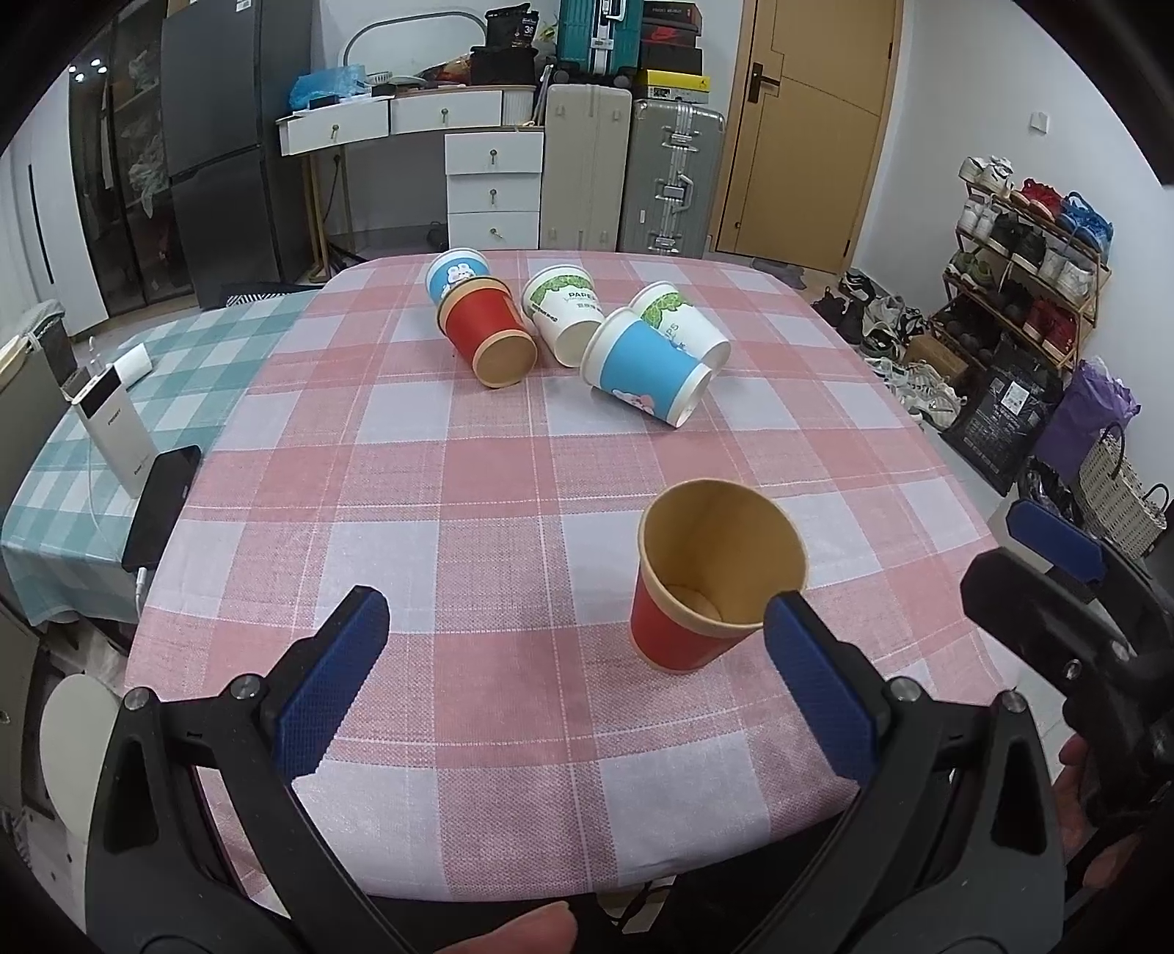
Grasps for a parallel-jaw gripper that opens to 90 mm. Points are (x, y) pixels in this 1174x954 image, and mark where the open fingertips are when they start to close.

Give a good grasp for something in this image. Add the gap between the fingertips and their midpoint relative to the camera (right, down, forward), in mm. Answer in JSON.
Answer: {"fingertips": [[442, 340], [528, 324]], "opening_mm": 77, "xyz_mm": [-76, -110, 366]}

